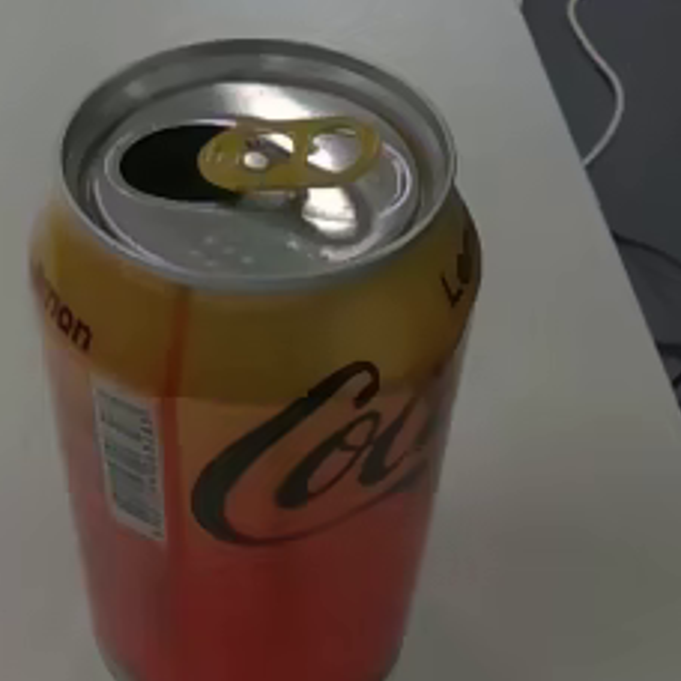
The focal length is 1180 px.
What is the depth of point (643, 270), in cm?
147.7
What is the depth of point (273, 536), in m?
0.177
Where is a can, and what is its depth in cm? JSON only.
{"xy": [252, 321], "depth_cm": 15.0}
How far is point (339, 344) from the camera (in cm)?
15.2
